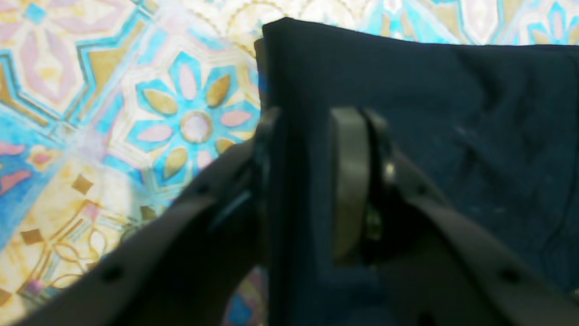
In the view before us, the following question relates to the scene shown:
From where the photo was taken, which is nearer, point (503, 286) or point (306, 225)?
point (503, 286)

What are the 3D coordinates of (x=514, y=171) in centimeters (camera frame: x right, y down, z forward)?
(14.4, 0.6, 22.5)

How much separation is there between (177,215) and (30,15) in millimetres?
165

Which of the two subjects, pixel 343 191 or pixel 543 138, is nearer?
pixel 343 191

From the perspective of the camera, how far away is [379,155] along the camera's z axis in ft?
0.301

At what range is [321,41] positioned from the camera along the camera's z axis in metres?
0.195

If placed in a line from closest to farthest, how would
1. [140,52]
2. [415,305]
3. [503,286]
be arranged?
1. [503,286]
2. [415,305]
3. [140,52]

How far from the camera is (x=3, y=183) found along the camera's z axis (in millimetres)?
190

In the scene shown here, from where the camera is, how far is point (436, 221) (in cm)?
7.4

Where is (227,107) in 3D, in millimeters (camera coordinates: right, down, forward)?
(-33, -30, 203)

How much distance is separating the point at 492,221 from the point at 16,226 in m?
0.265

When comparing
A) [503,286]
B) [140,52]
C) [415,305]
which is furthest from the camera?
[140,52]

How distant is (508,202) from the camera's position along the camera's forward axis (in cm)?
22.7

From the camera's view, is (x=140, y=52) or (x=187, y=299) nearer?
(x=187, y=299)

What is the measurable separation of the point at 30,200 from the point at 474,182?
0.243 meters

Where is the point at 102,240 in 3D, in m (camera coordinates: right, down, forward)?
(-0.095, 0.040, 0.199)

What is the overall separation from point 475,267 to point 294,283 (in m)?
0.148

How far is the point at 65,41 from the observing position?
0.614ft

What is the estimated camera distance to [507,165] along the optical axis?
0.223m

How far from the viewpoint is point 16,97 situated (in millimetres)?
187

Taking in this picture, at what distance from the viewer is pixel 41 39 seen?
7.31 inches

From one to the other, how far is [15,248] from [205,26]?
145 mm

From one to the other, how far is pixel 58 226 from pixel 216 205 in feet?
0.496
